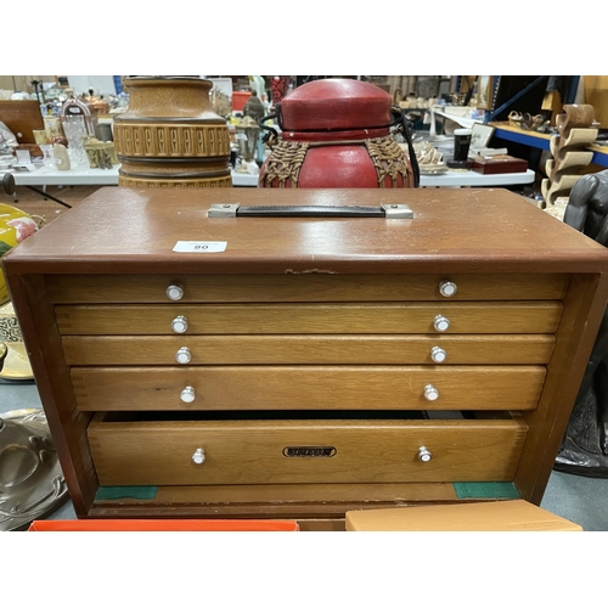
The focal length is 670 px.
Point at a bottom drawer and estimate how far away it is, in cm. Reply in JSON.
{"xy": [303, 449], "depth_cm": 59.1}
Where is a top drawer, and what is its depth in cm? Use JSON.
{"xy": [305, 288], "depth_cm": 53.3}
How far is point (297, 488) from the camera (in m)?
0.610
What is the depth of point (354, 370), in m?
0.562
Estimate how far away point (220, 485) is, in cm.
61.1
